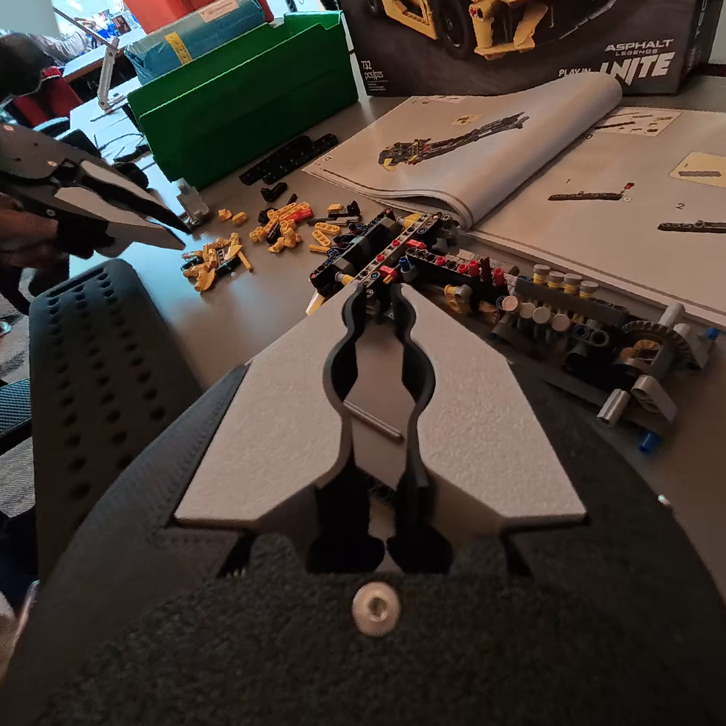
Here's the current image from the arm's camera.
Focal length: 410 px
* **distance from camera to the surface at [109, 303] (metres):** 0.37
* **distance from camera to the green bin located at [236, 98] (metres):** 0.48
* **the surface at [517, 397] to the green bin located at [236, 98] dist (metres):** 0.54
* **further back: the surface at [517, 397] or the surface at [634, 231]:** surface at [634, 231]
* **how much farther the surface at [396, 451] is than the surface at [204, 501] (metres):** 0.14
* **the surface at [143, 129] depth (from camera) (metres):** 0.46
